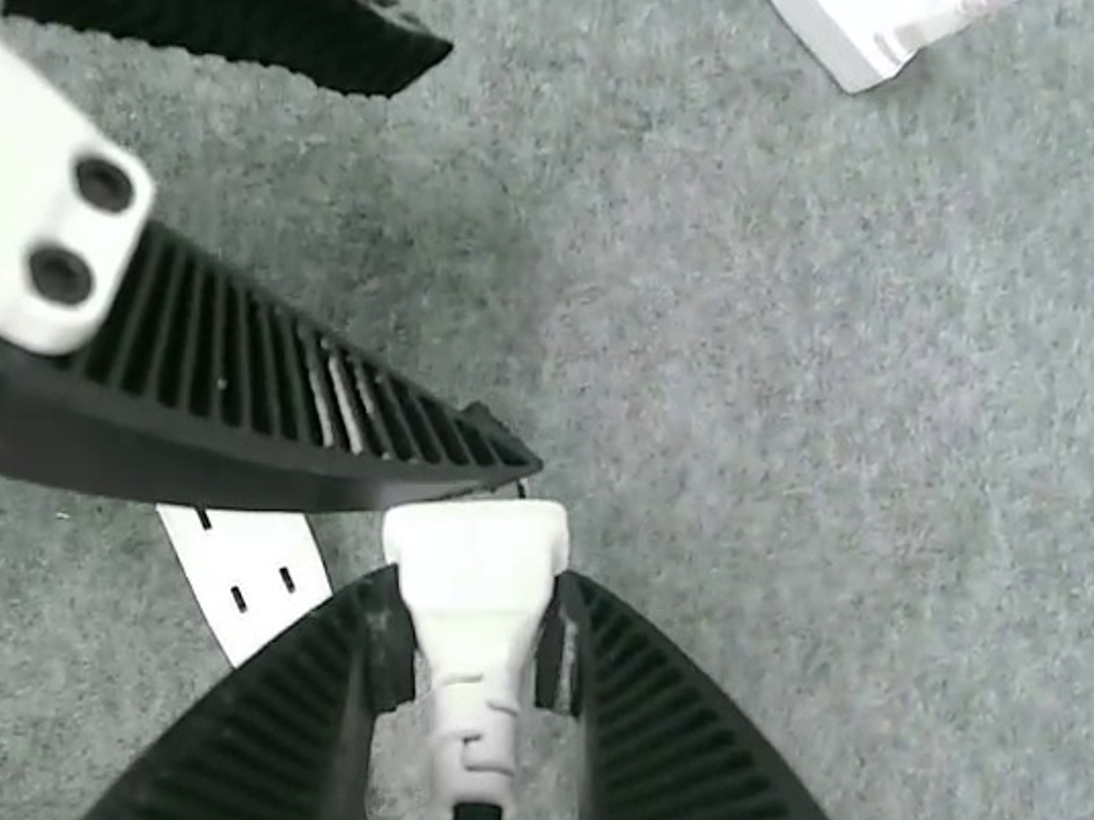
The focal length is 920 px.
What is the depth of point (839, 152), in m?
0.28
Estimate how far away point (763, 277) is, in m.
0.28
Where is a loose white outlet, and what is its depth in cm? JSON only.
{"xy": [248, 577], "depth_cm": 21.6}
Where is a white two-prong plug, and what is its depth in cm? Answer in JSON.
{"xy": [473, 604], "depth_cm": 11.3}
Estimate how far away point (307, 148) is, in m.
0.23
